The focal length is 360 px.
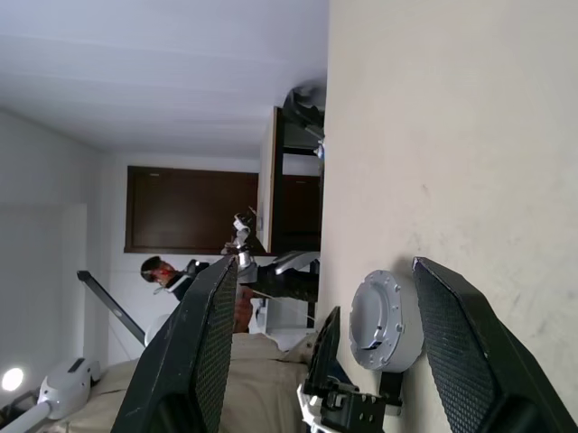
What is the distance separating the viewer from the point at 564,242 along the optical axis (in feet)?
0.583

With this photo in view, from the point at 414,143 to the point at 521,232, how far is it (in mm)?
151

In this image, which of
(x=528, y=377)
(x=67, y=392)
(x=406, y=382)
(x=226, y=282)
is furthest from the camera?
(x=67, y=392)

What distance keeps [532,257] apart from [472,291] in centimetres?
14.7

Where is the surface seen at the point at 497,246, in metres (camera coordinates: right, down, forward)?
(0.132, 0.021, 0.223)

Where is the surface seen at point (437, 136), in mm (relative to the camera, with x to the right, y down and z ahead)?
(125, -63, 294)

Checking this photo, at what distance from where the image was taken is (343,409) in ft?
0.946

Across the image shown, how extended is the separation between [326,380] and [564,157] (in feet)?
0.790

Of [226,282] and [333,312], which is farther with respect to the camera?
[333,312]

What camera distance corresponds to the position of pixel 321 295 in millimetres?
779

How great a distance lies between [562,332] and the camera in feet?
0.579

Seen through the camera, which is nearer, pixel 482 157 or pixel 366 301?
pixel 482 157

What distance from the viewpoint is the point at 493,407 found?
0.211ft

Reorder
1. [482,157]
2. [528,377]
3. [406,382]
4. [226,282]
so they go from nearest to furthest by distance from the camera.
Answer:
[528,377] → [226,282] → [482,157] → [406,382]

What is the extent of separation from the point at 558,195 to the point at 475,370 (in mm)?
156

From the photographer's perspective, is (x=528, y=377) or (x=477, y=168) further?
(x=477, y=168)

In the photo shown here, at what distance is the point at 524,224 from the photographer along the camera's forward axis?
20.2 centimetres

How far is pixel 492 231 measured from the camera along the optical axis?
229 mm

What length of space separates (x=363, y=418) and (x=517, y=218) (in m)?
0.196

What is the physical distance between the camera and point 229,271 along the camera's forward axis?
3.85 inches

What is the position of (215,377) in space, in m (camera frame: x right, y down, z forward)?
(-0.015, 0.036, 0.077)

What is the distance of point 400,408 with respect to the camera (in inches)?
12.30

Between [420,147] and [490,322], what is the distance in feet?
0.894
